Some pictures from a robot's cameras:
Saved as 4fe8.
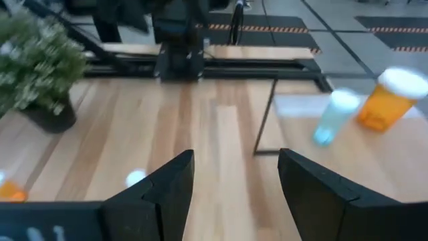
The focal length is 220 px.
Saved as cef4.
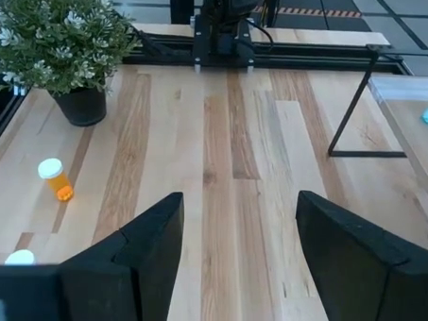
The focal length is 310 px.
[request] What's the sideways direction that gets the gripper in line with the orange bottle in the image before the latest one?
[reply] right
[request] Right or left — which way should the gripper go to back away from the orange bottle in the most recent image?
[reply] right
